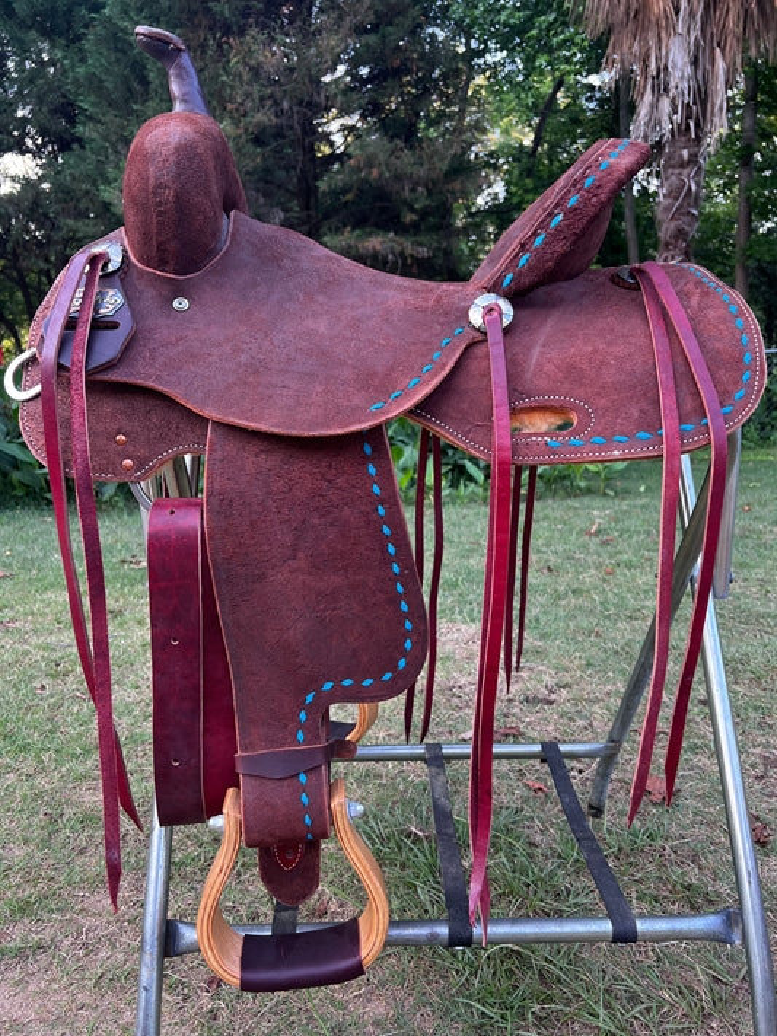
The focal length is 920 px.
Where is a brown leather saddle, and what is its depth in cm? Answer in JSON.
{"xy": [327, 467], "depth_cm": 80.4}
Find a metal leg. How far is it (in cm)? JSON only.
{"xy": [678, 595], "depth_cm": 103.1}
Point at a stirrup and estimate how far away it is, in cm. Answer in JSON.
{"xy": [299, 946], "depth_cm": 81.3}
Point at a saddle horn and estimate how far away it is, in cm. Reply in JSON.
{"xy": [180, 172], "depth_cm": 82.5}
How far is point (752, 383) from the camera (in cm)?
80.7
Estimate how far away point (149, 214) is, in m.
0.833
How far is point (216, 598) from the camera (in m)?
0.790
